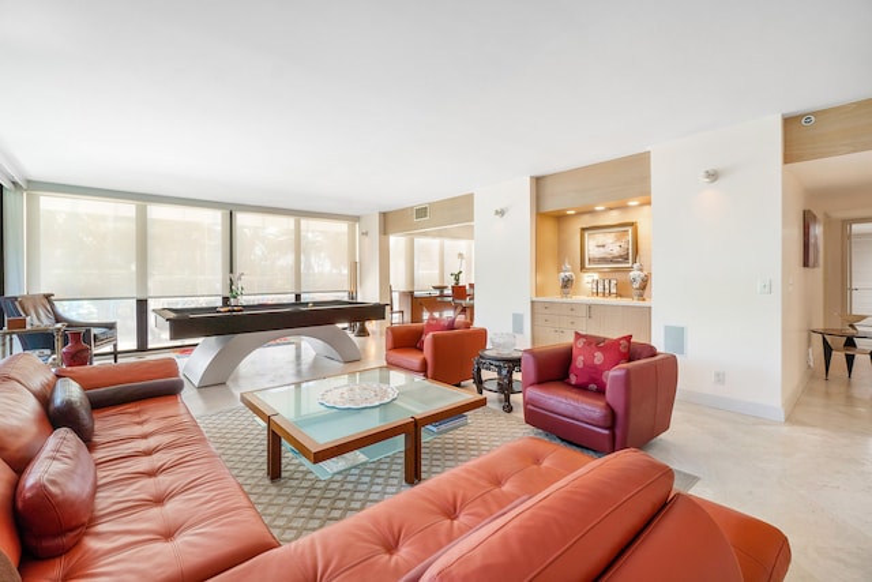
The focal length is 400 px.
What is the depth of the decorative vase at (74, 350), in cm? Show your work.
Opposite edges: (76, 330), (76, 366)
Actual size ≈ 29.3 cm
Apparent size = 366 - 330 = 36 px
Depth = focal length · actual size / apparent size = 400 · 29.3 / 36 = 325.6 cm
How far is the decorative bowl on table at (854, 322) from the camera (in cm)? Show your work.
Opposite edges: (841, 321), (871, 321)
Actual size ≈ 36.2 cm
Apparent size = 871 - 841 = 30 px
Depth = focal length · actual size / apparent size = 400 · 36.2 / 30 = 482.7 cm
